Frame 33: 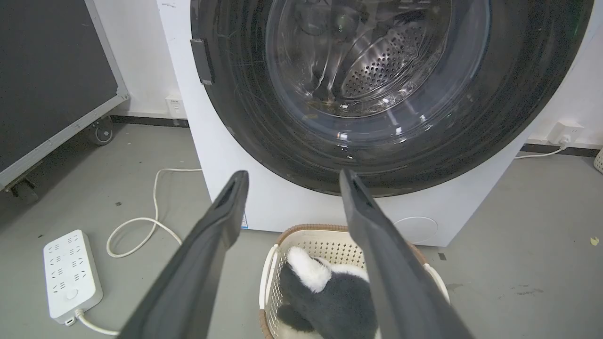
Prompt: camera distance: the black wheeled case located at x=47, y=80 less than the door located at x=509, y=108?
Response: No

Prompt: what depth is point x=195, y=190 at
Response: Approx. 0.78m

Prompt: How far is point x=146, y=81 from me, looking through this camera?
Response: Approx. 0.99m

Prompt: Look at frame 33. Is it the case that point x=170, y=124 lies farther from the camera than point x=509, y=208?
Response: Yes

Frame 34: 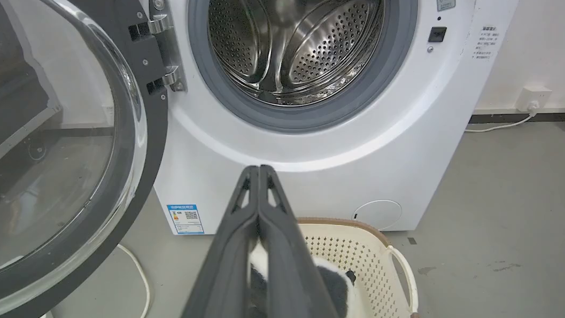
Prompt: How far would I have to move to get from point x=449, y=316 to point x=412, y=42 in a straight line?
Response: Approx. 0.53m

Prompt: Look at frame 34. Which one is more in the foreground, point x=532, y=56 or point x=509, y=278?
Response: Point x=509, y=278

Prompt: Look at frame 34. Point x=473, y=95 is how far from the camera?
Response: Approx. 0.44m

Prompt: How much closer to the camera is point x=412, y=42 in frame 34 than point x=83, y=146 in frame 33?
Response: 0.59m

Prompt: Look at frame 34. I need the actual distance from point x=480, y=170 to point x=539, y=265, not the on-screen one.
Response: Approx. 0.35m

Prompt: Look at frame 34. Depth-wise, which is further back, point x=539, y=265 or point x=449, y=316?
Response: Point x=539, y=265

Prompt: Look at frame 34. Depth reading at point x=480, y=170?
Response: Approx. 0.89m

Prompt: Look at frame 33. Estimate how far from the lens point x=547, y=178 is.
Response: Approx. 0.85m

